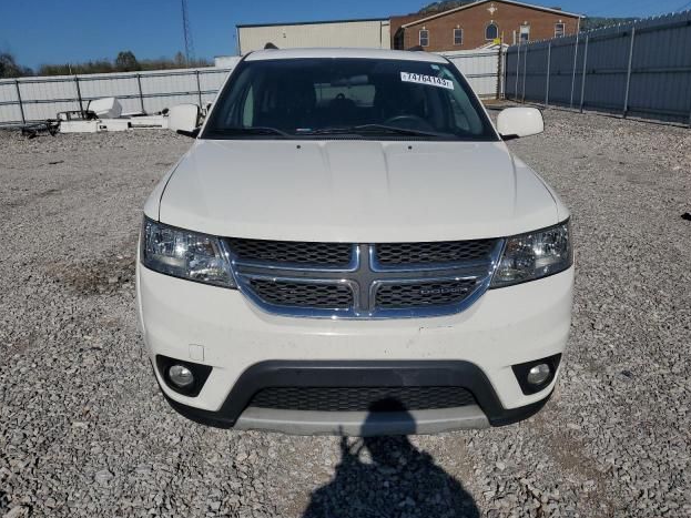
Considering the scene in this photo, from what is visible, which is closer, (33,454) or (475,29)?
(33,454)

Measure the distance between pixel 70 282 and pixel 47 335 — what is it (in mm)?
1062

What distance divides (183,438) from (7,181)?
919cm

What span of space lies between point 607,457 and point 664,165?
323 inches

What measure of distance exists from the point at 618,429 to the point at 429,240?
140 centimetres

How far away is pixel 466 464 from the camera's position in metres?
2.42

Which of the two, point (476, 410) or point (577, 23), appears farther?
point (577, 23)

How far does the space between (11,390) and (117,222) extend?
12.5ft

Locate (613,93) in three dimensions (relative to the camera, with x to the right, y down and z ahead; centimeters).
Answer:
(785, -483, 1686)

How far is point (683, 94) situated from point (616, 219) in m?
9.13

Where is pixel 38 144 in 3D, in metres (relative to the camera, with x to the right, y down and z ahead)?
(-8.51, -3.16, 16.04)

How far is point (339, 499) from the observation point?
87.8 inches

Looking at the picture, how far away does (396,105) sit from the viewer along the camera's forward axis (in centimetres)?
341

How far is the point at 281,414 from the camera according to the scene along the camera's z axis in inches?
81.8

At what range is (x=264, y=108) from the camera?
3359mm

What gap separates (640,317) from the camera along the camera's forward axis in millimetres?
3758

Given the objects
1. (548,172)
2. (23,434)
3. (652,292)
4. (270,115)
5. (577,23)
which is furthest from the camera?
(577,23)

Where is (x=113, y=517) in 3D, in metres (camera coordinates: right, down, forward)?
(-0.85, 0.95, 2.12)

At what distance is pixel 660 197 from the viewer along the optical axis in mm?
7060

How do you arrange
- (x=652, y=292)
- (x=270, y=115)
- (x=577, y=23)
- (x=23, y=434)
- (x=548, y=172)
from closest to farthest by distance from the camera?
(x=23, y=434) < (x=270, y=115) < (x=652, y=292) < (x=548, y=172) < (x=577, y=23)

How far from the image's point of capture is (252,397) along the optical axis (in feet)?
6.83

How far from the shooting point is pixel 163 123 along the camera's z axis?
17.0m

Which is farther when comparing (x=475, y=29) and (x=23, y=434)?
(x=475, y=29)
